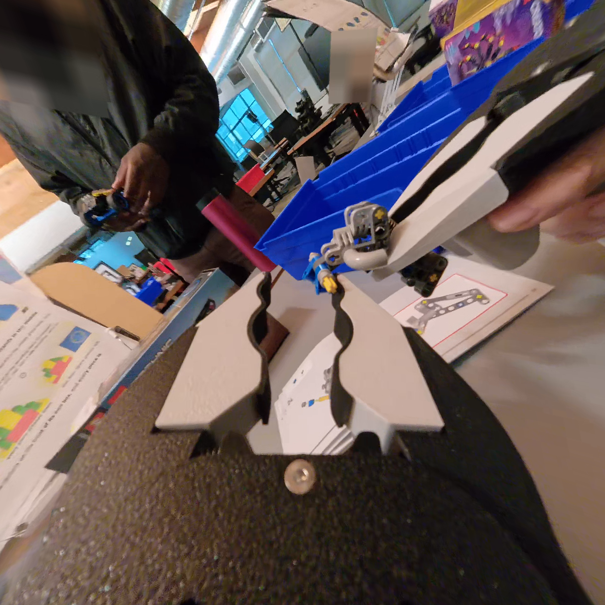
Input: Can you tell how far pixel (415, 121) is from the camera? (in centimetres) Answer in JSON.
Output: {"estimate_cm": 36.3}
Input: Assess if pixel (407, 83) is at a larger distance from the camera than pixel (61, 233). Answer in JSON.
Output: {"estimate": false}
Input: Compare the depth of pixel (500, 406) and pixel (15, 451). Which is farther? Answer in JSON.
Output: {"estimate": "pixel (15, 451)"}
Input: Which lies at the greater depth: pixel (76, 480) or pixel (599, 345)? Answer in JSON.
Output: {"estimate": "pixel (599, 345)"}
